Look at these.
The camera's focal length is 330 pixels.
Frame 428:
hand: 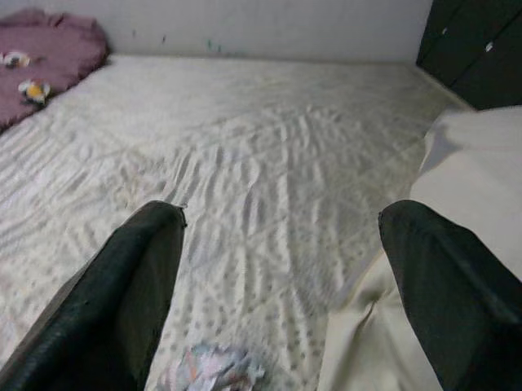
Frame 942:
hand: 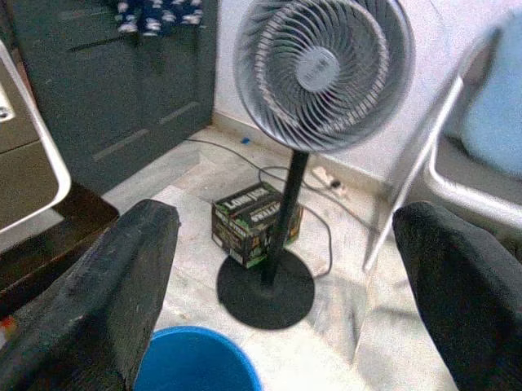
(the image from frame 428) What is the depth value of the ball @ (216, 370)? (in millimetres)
316
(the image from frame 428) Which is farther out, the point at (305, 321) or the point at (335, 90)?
point at (335, 90)
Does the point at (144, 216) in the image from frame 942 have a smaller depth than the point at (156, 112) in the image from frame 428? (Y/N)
Y
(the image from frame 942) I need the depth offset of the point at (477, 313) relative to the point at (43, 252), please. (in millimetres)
-410
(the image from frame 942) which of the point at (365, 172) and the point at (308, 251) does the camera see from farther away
point at (365, 172)
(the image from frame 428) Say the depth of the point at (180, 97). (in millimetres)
951
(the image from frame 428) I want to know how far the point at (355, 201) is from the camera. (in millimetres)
582
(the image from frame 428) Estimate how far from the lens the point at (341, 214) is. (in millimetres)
553
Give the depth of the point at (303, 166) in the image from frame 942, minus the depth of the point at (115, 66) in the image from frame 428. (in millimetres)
-491
